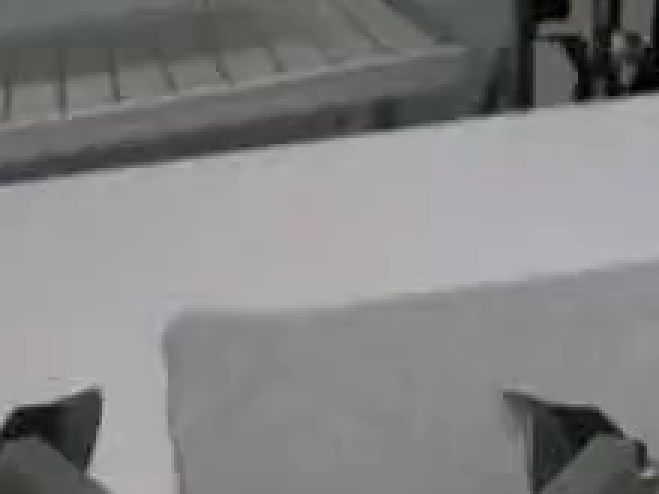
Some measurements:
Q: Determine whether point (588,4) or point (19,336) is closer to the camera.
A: point (19,336)
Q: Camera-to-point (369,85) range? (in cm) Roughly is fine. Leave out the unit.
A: 101
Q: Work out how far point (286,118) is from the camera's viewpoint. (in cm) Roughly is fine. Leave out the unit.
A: 103
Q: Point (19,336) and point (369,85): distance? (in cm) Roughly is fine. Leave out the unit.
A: 61
